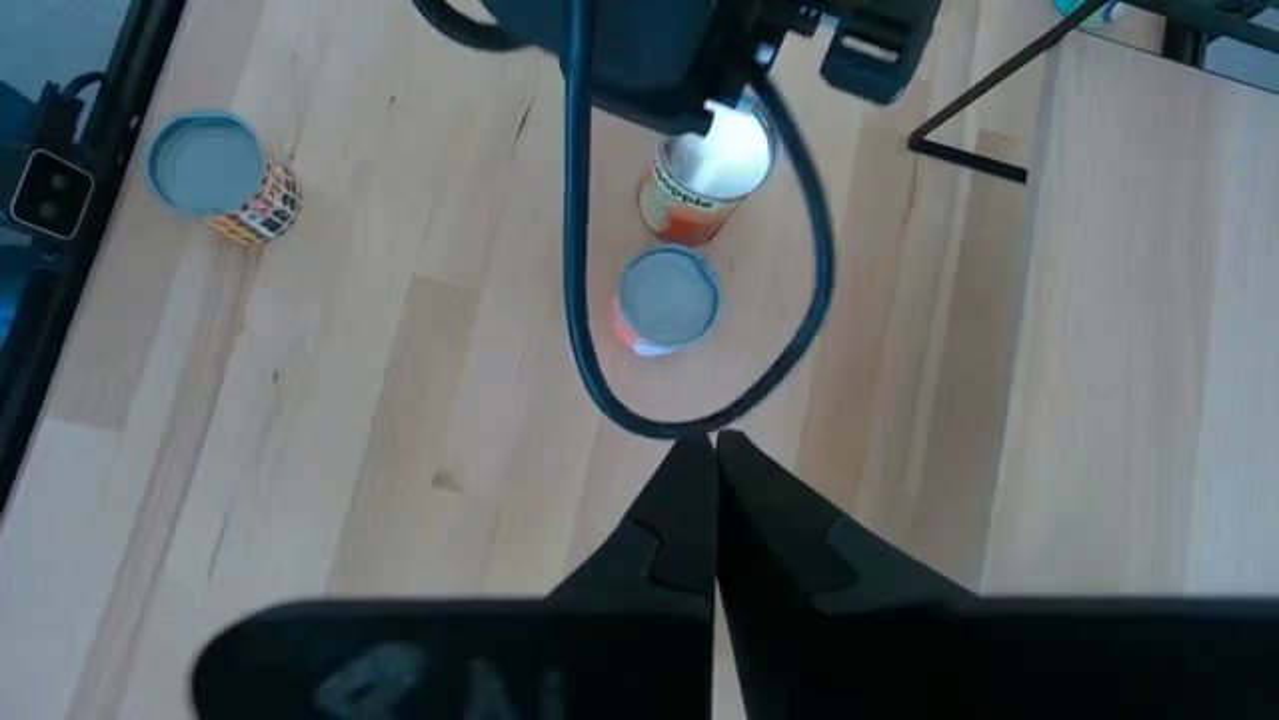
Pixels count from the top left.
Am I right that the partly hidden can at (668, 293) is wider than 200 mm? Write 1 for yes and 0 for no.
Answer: 0
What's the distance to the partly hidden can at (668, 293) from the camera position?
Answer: The partly hidden can at (668, 293) lies at roughly 39.6 cm from the camera.
